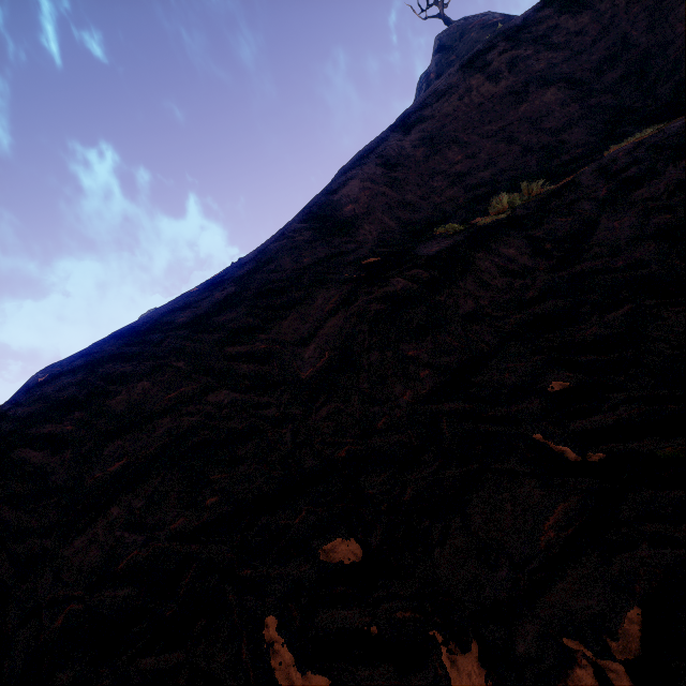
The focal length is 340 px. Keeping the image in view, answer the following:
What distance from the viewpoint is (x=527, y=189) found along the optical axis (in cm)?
770

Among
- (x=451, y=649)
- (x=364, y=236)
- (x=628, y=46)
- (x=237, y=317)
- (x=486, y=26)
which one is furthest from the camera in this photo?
(x=486, y=26)

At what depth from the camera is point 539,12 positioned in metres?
11.3

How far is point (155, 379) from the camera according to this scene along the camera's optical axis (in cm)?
562

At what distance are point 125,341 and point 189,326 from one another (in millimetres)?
1293

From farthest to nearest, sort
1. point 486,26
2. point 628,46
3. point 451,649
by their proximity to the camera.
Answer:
point 486,26
point 628,46
point 451,649

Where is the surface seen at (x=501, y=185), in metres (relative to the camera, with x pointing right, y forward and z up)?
(4.14, 8.99, 4.12)

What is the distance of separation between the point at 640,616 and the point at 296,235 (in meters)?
8.89

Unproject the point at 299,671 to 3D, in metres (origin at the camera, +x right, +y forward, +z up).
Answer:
(-0.31, 2.42, -2.32)

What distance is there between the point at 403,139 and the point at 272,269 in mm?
6664

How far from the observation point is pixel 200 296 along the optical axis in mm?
8047

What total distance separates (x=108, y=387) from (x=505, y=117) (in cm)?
1217

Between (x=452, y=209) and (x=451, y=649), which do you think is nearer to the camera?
(x=451, y=649)

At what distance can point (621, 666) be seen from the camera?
1996 mm

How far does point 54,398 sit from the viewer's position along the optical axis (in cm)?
558

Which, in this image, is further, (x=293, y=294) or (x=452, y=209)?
(x=452, y=209)

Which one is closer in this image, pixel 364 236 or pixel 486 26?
pixel 364 236

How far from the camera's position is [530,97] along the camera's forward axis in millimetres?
10008

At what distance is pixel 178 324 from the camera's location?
22.9 ft

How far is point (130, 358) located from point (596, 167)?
953 centimetres

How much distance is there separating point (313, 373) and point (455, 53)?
73.4 feet

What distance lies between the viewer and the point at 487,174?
9438mm

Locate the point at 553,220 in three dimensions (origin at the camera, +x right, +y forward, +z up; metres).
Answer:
(3.69, 6.02, 2.15)
